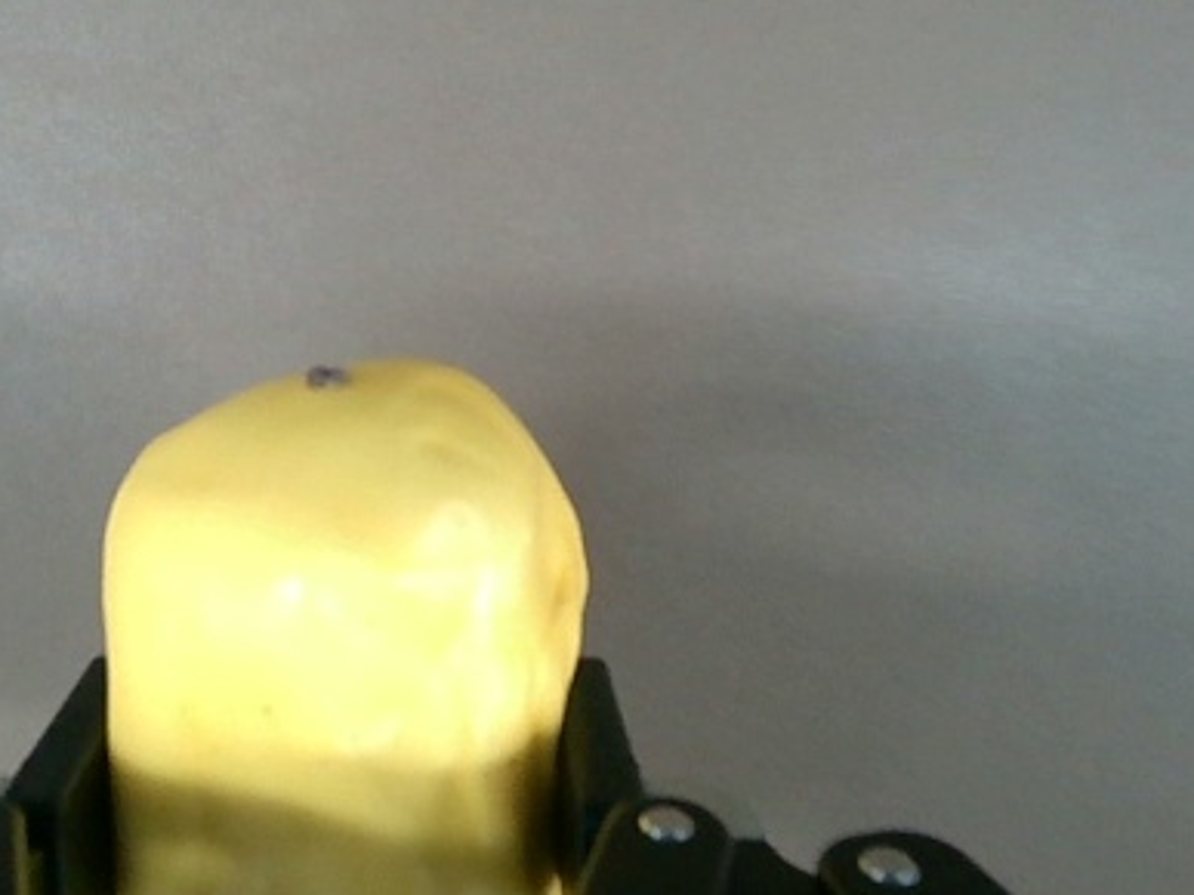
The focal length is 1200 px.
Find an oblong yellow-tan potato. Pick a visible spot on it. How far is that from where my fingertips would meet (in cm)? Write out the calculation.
Where the fingertips would meet: at (347, 770), depth: about 16.4 cm
Oblong yellow-tan potato: at (347, 553), depth: about 12.6 cm
Forward = object depth - fingertip depth = 12.6 - 16.4 = -3.8 cm
Right of the fingertips: about 0.2 cm
Down from the fingertips: about -3.7 cm
Straight-line distance = sqrt(forward^2 + right^2 + down^2) = sqrt((-3.8)^2 + 0.2^2 + (-3.7)^2) = 5.3 cm
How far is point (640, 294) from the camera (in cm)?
27.1
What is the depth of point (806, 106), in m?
0.267
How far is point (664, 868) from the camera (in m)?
0.108
